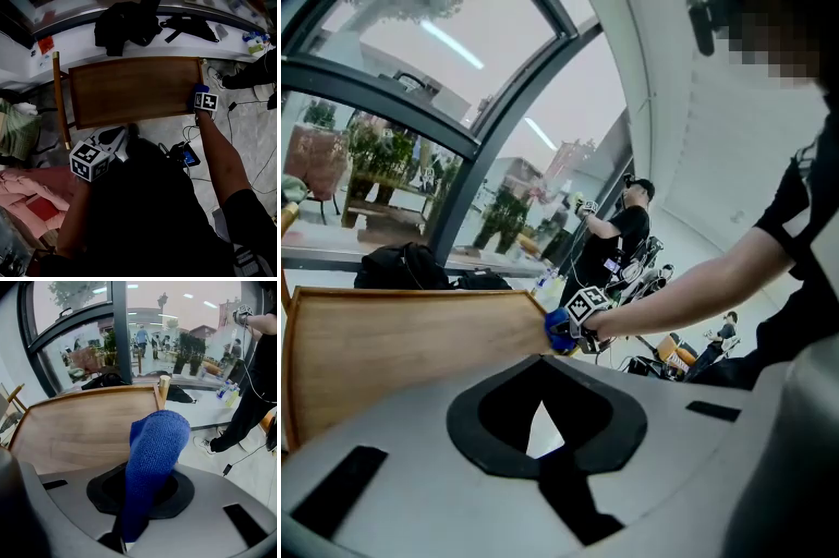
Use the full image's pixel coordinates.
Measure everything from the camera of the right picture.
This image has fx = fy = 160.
Of the pair pixel 540,267 and the cloth at 553,319, the one farther out is pixel 540,267.
Taking depth into account, pixel 411,322 and pixel 410,262 are 45.5 centimeters apart.
The camera depth at pixel 410,262 is 51.0 centimeters.
By my estimate, pixel 471,159 is 54.2 centimeters from the camera.
Between pixel 411,322 and pixel 530,342, the nearer to the camera turns out to be pixel 411,322.
Pixel 572,317 has a depth from the camera of 41.1 centimeters.
The distance separating the cloth at 553,319 and pixel 433,215 is roughly 74.4 centimeters.
